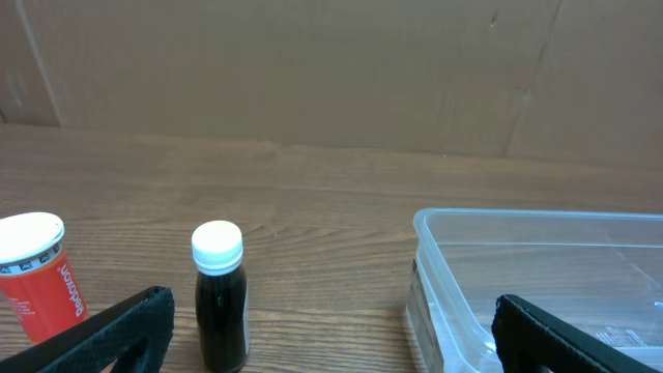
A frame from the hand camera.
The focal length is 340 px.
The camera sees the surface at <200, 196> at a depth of 436 mm.
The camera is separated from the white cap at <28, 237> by 155 mm.
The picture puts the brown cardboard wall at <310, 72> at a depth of 541 mm.
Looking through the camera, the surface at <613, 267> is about 335 mm away.
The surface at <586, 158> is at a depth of 654 mm.
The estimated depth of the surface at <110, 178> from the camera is 453 mm.
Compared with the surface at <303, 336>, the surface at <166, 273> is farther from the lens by 45 mm.
